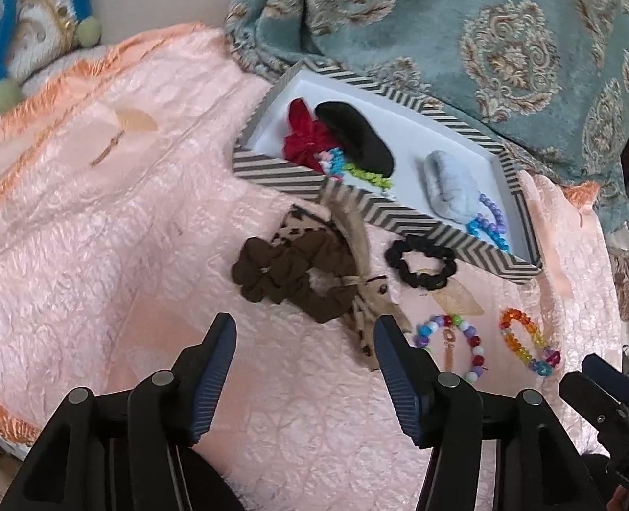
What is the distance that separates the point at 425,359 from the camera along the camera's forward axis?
0.09 meters

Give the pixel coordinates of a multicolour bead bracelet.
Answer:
[452,346]

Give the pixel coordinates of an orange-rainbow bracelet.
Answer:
(528,338)

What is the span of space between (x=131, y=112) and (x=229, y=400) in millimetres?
320

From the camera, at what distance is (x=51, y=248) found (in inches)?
6.10

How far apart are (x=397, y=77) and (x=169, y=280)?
17.01 inches

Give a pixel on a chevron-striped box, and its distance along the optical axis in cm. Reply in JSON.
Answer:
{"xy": [410, 216], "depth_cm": 24.1}

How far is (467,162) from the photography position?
1.222 ft

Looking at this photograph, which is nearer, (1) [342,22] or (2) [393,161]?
(2) [393,161]

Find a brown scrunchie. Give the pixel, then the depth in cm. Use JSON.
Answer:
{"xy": [293, 275], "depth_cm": 18.5}

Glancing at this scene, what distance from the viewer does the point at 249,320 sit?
18.7 cm

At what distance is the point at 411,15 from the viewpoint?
1.116 ft

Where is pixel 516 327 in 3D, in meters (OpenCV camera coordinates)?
(0.200, 0.072, 0.243)

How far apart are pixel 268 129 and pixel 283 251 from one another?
0.17 m

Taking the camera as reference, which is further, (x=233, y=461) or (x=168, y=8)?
(x=168, y=8)

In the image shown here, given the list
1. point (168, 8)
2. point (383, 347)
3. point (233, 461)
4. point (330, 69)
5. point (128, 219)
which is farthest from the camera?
point (168, 8)

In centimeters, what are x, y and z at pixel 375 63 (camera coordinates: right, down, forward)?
(9.9, -30.2, 40.0)

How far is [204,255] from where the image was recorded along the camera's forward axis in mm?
204

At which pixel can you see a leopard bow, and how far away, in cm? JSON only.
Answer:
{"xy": [369, 302], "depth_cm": 18.8}

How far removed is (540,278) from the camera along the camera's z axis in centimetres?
27.1

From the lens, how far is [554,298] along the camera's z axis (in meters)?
0.25

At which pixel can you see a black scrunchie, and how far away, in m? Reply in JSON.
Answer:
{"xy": [420, 260], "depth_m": 0.258}

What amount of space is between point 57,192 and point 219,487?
0.871 feet
